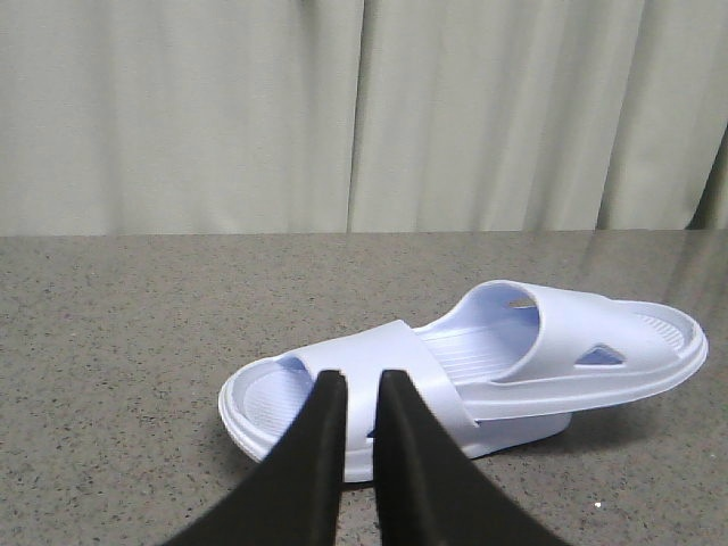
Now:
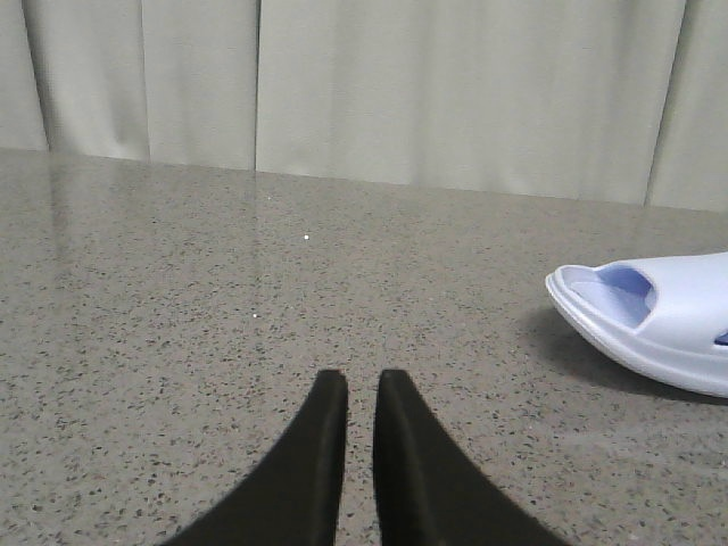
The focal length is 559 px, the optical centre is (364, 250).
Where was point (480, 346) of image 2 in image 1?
[157, 476]
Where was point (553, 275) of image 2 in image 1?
[225, 390]
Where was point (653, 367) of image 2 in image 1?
hidden
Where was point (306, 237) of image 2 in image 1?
out of view
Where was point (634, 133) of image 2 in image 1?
[329, 169]
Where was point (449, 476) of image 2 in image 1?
on the gripper
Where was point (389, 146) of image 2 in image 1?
[73, 195]
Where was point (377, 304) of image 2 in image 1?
[36, 442]
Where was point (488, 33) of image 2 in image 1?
[171, 73]
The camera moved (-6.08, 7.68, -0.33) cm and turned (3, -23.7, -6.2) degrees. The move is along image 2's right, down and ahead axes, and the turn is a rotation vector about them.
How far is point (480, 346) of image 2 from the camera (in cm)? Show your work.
In image 1: (157, 476)
Lens distortion: small
Without the rotation = (157, 476) rotated by (-3, 23.7, 6.2) degrees = (372, 483)
Disparity in y = 483 - 346 = 137 px
Pixels from centre = 483 - 250 = 233 px
Depth = (focal length × move down - pixels from centre × move ahead) / disparity = (559 × 7.68 - 233 × (-0.33)) / 137 = (4293.12 - (-76.89)) / 137 = 4370.01 / 137 = 31.9 cm
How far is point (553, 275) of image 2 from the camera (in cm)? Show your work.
In image 1: (225, 390)
Lens distortion: small
Without the rotation = (225, 390) rotated by (-3, 23.7, 6.2) degrees = (443, 415)
Disparity in y = 415 - 275 = 140 px
Pixels from centre = 415 - 250 = 165 px
Depth = (focal length × move down - pixels from centre × move ahead) / disparity = (559 × 7.68 - 165 × (-0.33)) / 140 = (4293.12 - (-54.45)) / 140 = 4347.57 / 140 = 31.1 cm
